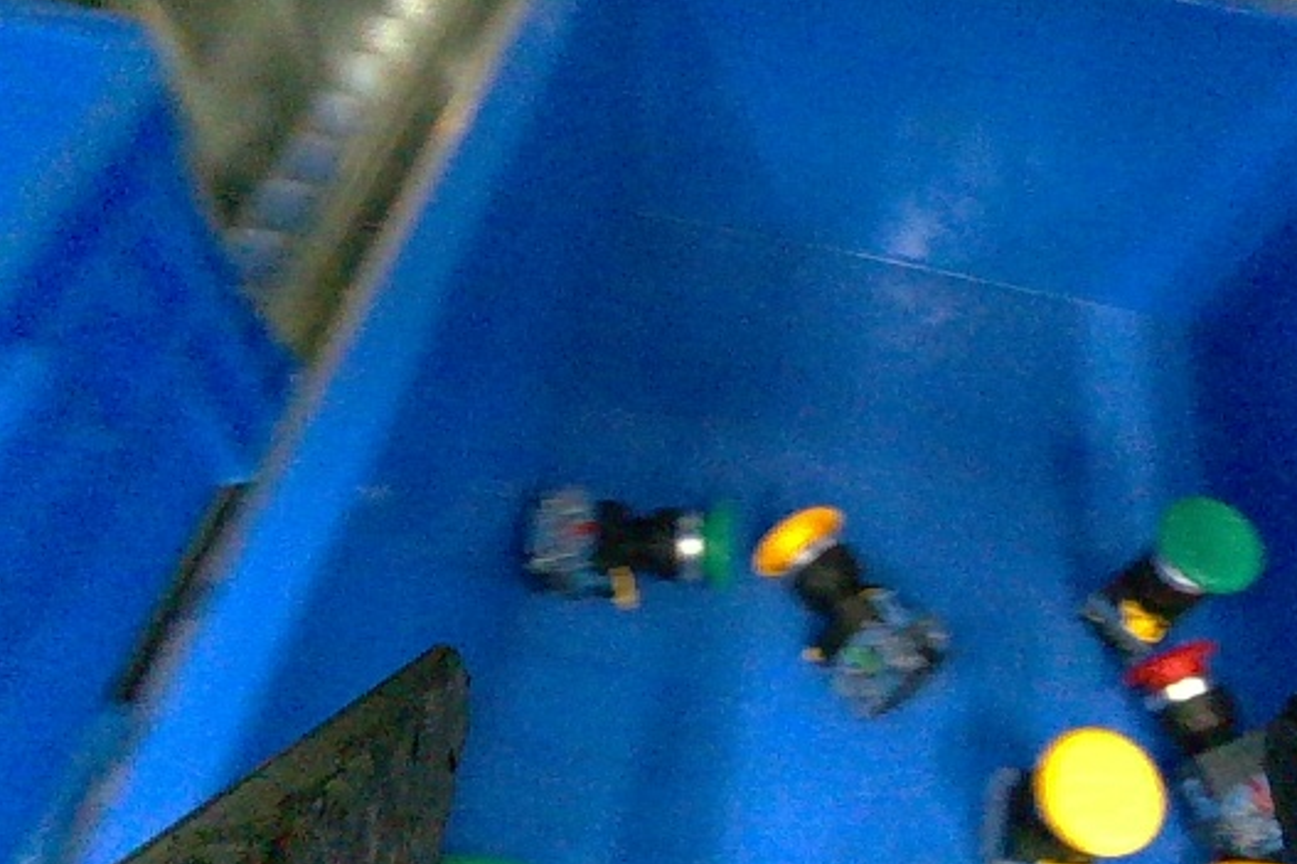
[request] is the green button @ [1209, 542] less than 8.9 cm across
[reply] Yes
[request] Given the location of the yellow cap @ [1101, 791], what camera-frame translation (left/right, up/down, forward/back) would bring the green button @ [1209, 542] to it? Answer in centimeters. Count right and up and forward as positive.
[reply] [-5.8, -7.4, -5.6]
